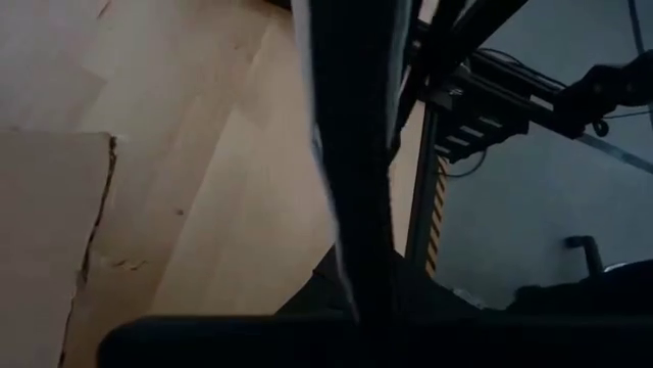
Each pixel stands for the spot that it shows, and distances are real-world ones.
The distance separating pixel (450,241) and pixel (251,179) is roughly 3.6 ft.
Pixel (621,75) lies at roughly 1.5 ft from the camera.
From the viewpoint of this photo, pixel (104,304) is 0.9 ft away.
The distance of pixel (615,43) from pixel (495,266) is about 6.3 ft.
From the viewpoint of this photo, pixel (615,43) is 7.0 ft away.
